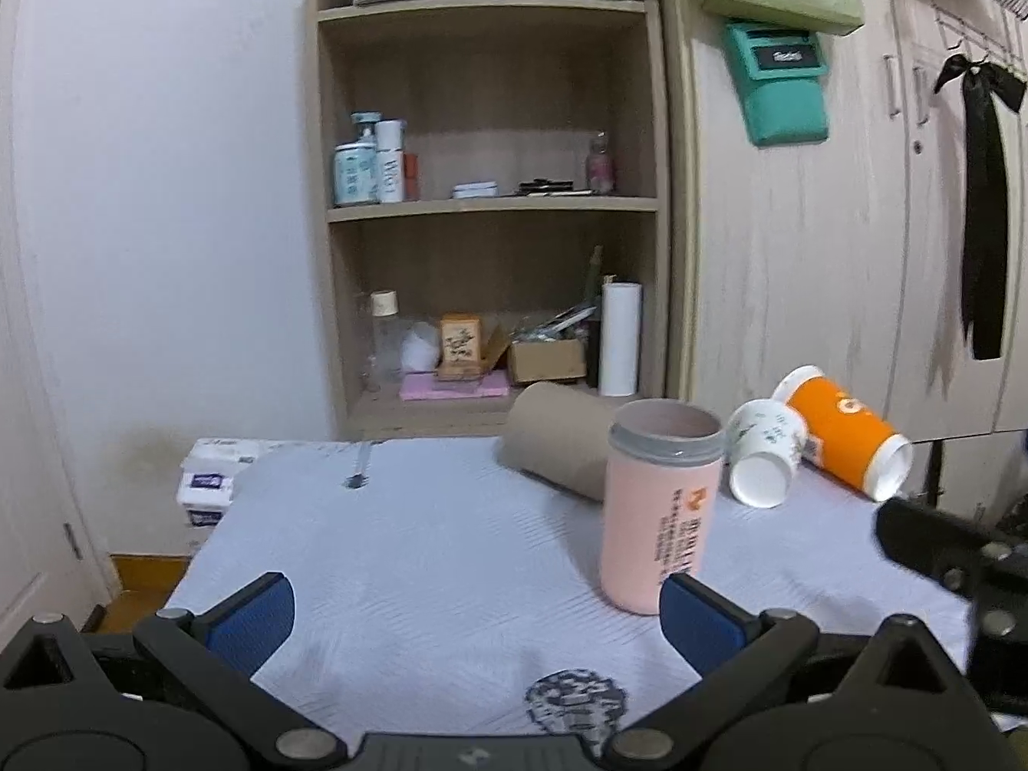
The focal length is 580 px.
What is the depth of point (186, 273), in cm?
107.3
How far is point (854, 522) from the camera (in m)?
0.382
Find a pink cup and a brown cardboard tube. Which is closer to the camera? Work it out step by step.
Pink cup: at (665, 446), depth ~ 26.5 cm
Brown cardboard tube: at (555, 436), depth ~ 43.3 cm
Comparison: 26.5 < 43.3
Closer: pink cup
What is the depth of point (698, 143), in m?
0.629
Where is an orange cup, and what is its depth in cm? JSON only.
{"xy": [861, 450], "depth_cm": 40.4}
